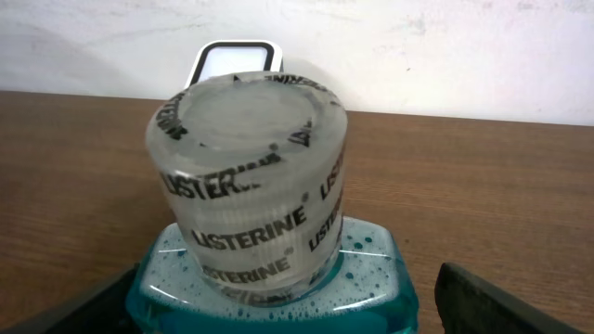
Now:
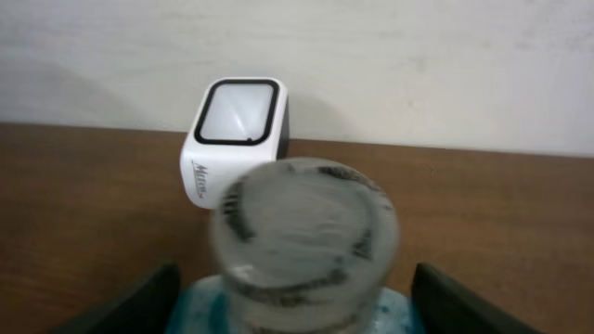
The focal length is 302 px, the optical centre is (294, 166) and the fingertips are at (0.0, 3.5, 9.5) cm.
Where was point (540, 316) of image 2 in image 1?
[529, 273]
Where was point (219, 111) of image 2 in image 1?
[212, 74]
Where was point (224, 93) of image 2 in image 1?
[217, 56]
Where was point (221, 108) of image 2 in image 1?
[214, 70]
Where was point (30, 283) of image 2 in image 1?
[24, 245]
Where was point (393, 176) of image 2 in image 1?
[387, 143]
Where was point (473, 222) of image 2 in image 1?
[467, 186]
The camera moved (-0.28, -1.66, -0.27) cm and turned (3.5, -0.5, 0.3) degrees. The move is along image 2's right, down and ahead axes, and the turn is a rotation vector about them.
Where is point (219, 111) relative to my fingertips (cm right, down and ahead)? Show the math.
In image 1: (212, 74)
Lens distortion: small
Without the rotation = (212, 74) rotated by (-3.5, 0.5, -0.3) degrees = (216, 94)
Disparity in y = 94 - 111 = -17 px
Pixels from centre = 94 - 166 = -72 px
Depth = (focal length * move down - pixels from centre * move ahead) / disparity = (302 * (-1.66) - (-72) * (-0.27)) / (-17) = (-501.32 - 19.44) / (-17) = -520.76 / (-17) = 30.6 cm
Right of the camera = (x - centre x) * depth / focal length = (219 - 294) * 30.6 / 302 = -7.6 cm
Down from the camera = (y - centre y) * depth / focal length = (111 - 166) * 30.6 / 302 = -5.6 cm
From the fingertips = (right, down, depth) - fingertips = (-7.6, -5.6, 30.6) - (0.0, 3.5, 9.5) = (-7.6, -9.1, 21.1) cm
Would the fingertips close on that exact spot? no
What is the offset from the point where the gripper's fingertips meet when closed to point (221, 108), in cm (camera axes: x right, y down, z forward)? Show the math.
In image 1: (214, 70)
Lens distortion: small
Without the rotation = (214, 70) rotated by (-3.5, 0.5, -0.3) degrees = (218, 91)
Disparity in y = 91 - 108 = -17 px
Pixels from centre = 91 - 166 = -75 px
Depth = (focal length * move down - pixels from centre * move ahead) / disparity = (302 * (-1.66) - (-75) * (-0.27)) / (-17) = (-501.32 - 20.25) / (-17) = -521.57 / (-17) = 30.7 cm
Right of the camera = (x - centre x) * depth / focal length = (221 - 294) * 30.7 / 302 = -7.4 cm
Down from the camera = (y - centre y) * depth / focal length = (108 - 166) * 30.7 / 302 = -5.9 cm
From the fingertips = (right, down, depth) - fingertips = (-7.4, -5.9, 30.7) - (0.0, 3.5, 9.5) = (-7.4, -9.4, 21.2) cm
Would the fingertips close on that exact spot? no
